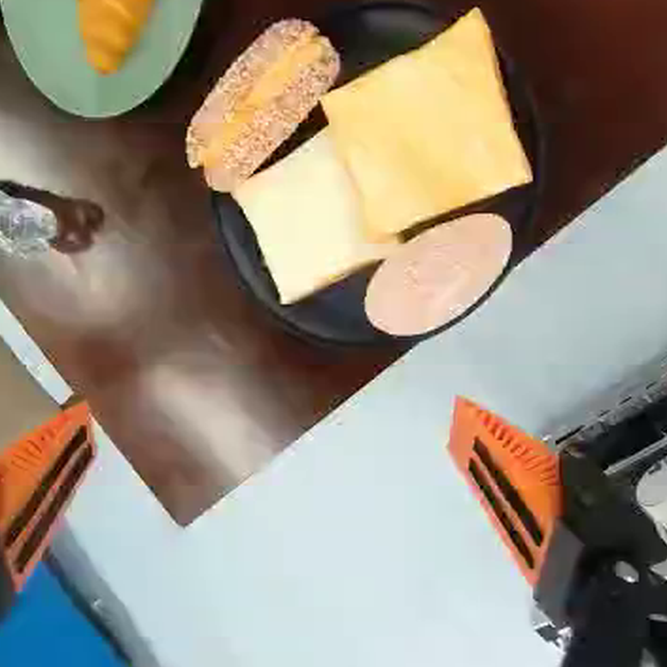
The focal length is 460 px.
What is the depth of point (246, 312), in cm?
44.0
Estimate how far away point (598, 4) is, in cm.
28.0
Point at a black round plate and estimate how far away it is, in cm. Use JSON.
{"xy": [250, 256], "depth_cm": 40.6}
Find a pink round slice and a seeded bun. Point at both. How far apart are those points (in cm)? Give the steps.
Pink round slice: at (441, 276), depth ~ 29.5 cm
Seeded bun: at (263, 102), depth ~ 31.6 cm
Difference across the image ~ 16.9 cm
Depth difference = 31.6 - 29.5 = 2.1 cm
Straight-line distance = sqrt(difference across the image**2 + depth difference**2) = sqrt(16.9**2 + 2.1**2) = 17.0 cm
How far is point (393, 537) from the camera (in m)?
1.28
